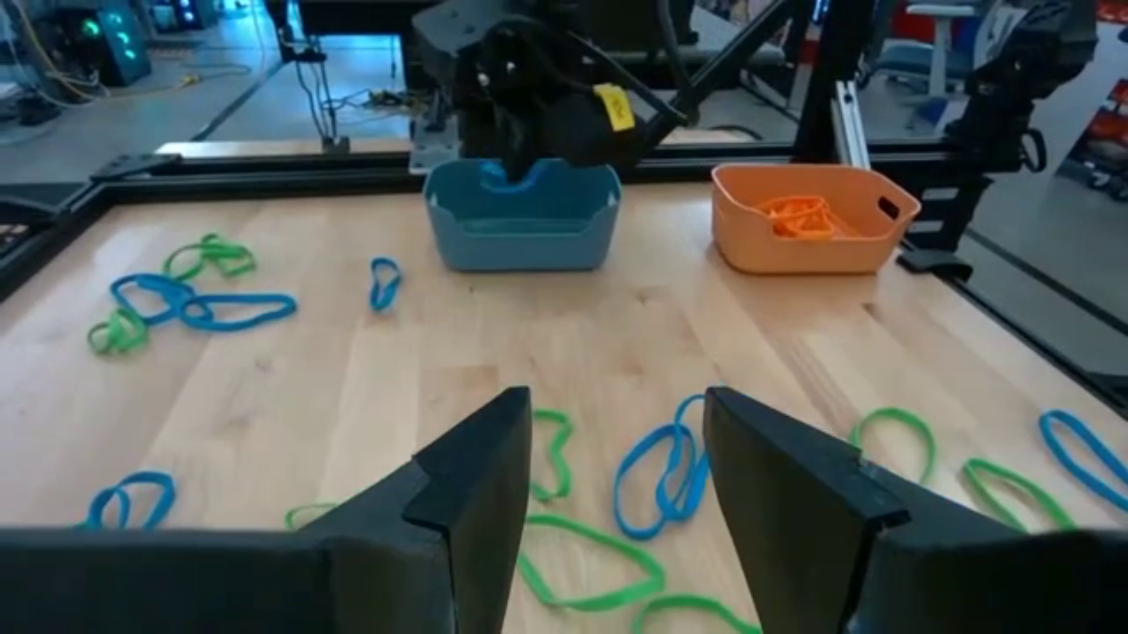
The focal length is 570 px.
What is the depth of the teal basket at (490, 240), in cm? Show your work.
Real span ≈ 14.1 cm
Opposite edges: (429, 214), (615, 214)
Apparent span = 615 - 429 = 186 px
Depth = focal length × real span / apparent span = 570 × 14.1 / 186 = 43.2 cm
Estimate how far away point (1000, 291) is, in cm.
204.8
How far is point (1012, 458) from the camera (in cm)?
31.3
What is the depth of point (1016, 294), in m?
2.029
